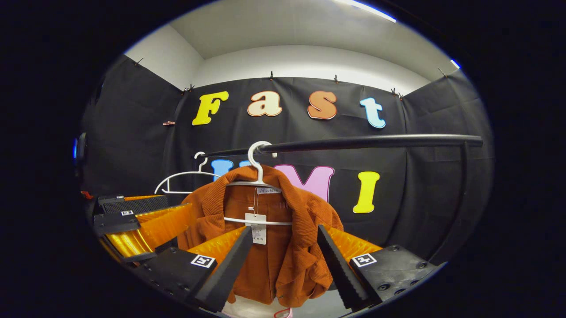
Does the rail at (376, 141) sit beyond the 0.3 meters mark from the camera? No
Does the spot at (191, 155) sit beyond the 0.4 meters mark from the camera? Yes
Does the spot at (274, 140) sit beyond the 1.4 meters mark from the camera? No
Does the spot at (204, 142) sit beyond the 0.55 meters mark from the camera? Yes
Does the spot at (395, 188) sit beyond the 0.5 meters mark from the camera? Yes
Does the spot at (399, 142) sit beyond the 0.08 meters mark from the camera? Yes
